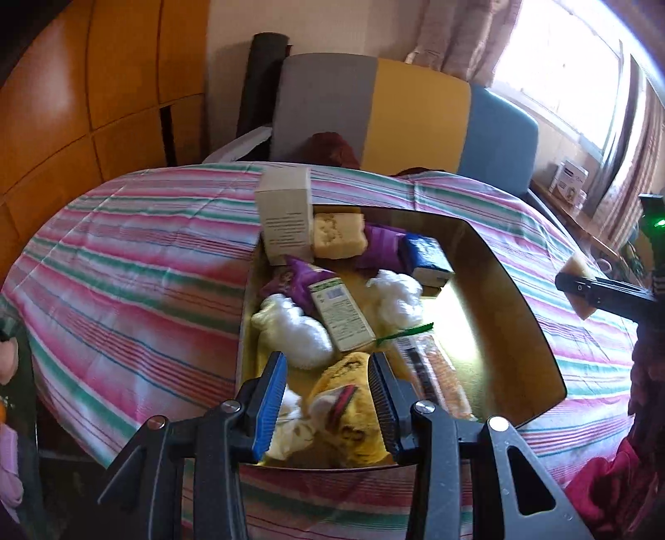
What distance is the spot at <348, 234> from the camera at?
[A] 16.9 inches
[B] 10.7 inches
[C] 26.7 inches
[D] 42.1 inches
B
I need to know if the spot at <348, 266> is closer than 20 inches to the camera.
[A] Yes
[B] No
A
Give me the depth of the spot at <452, 124>.
[A] 16.2 inches
[B] 28.7 inches
[C] 50.9 inches
B
Am I right that the spot at <284, 452> is closer to the camera than the spot at <268, 105>, or not?
[A] No
[B] Yes
B
Please tell me the depth of the spot at <373, 488> as seen from the camera.
[A] 3.4 inches
[B] 2.1 inches
[C] 5.6 inches
C
